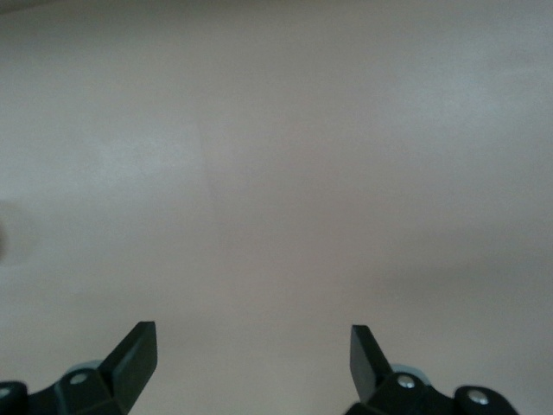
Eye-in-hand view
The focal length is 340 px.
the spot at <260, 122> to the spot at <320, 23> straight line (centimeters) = 17.9
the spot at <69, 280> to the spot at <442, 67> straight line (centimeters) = 72.3
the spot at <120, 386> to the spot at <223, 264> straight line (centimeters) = 45.7
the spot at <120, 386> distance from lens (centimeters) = 11.5
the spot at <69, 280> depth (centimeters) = 59.3
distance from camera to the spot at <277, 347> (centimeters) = 57.7
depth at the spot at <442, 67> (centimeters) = 51.3
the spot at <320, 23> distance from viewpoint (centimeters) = 52.1
